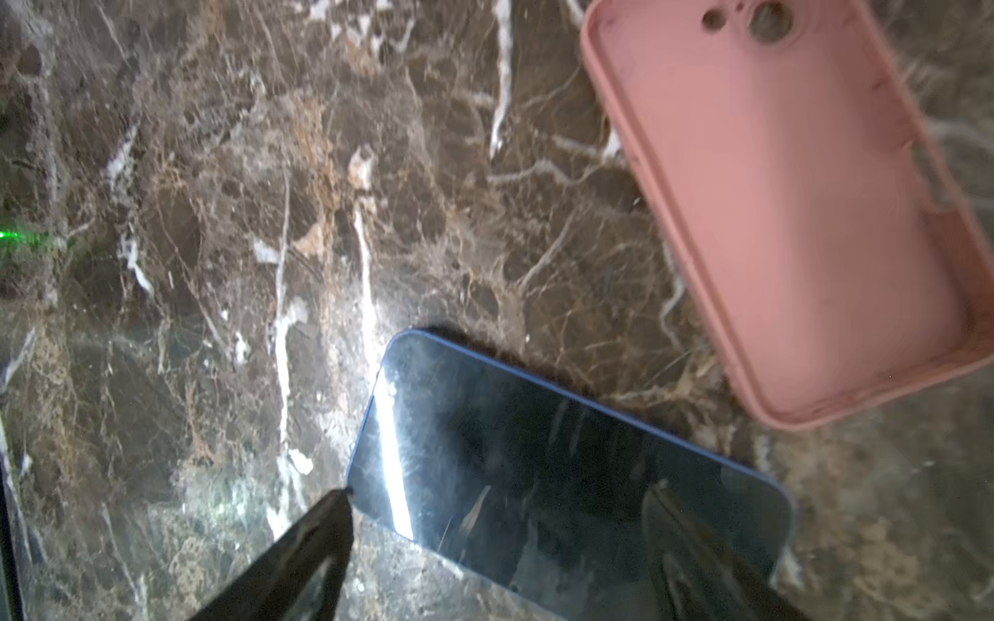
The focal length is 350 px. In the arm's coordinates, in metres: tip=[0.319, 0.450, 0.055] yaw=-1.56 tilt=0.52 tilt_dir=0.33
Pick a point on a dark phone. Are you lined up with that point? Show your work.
Dark phone: pixel (495, 467)
Where the gripper would land: (509, 458)
Gap right in the picture ≈ -0.005 m
Gap up in the picture ≈ -0.003 m
Picture right, in the arm's axes = (cos(yaw), sin(yaw)) = (cos(-1.56), sin(-1.56)) = (0.011, -1.000)
Picture up, in the arm's axes = (-sin(yaw), cos(yaw)) = (1.000, 0.011)
Move = gap right * picture right + gap up * picture up = -0.005 * (0.011, -1.000) + (-0.003) * (1.000, 0.011) = (-0.003, 0.005) m
Goal = tip + move = (0.319, 0.450) + (-0.003, 0.005) = (0.316, 0.455) m
Length of the move = sqrt((-0.003)^2 + 0.005^2) = 0.006 m
Lined up (within 0.02 m)? 0.006 < 0.02, so yes
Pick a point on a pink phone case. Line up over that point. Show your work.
Pink phone case: pixel (826, 238)
Where the gripper would land: (509, 458)
Gap right in the picture ≈ 0.106 m
Gap up in the picture ≈ 0.072 m
Picture right, in the arm's axes = (cos(yaw), sin(yaw)) = (cos(-1.56), sin(-1.56)) = (0.011, -1.000)
Picture up, in the arm's axes = (-sin(yaw), cos(yaw)) = (1.000, 0.011)
Move = gap right * picture right + gap up * picture up = 0.106 * (0.011, -1.000) + 0.072 * (1.000, 0.011) = (0.073, -0.105) m
Goal = tip + move = (0.319, 0.450) + (0.073, -0.105) = (0.392, 0.345) m
Length of the move = sqrt(0.073^2 + (-0.105)^2) = 0.128 m
Lined up already (within 0.02 m)? 0.128 >= 0.02, so no
